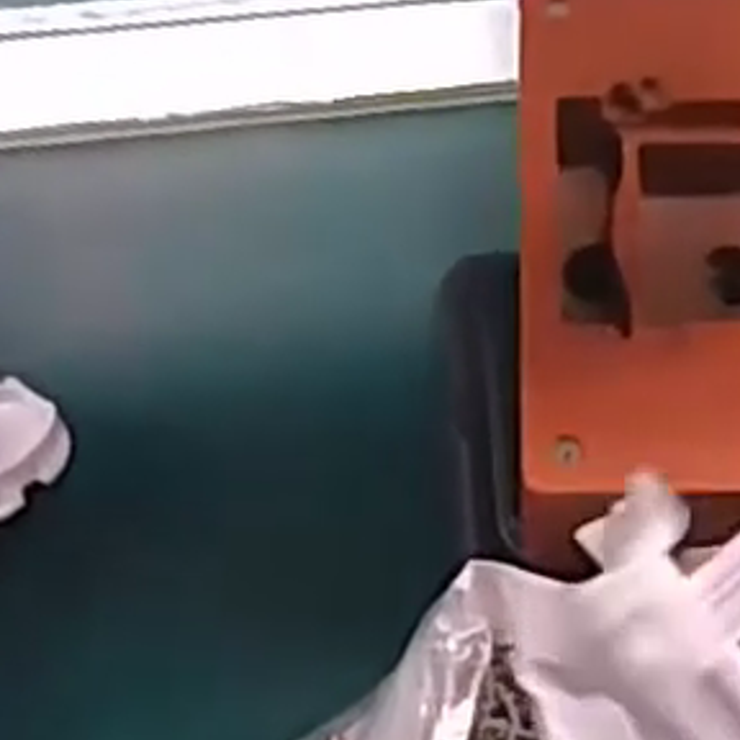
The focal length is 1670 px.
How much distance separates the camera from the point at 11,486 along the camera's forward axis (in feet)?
1.383

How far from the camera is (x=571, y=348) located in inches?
15.07

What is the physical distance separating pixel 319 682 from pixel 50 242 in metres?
0.159

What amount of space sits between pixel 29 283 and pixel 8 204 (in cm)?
3.5

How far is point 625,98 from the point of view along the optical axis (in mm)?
419

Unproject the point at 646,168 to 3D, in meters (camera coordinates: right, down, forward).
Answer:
(0.071, -0.052, 0.422)

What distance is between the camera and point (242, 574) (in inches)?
17.08

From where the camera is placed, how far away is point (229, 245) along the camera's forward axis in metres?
0.498

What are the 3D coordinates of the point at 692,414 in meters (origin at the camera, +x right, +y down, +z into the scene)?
(0.073, 0.010, 0.375)

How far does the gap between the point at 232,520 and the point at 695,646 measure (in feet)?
0.702

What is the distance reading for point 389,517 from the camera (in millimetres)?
438

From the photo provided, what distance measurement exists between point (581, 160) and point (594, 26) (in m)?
0.038

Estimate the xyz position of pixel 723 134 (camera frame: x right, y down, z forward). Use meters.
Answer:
(0.091, -0.061, 0.421)

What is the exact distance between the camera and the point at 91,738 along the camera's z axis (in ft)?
1.360

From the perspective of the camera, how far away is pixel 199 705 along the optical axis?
420mm

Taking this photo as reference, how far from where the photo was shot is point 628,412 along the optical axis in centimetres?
37.6
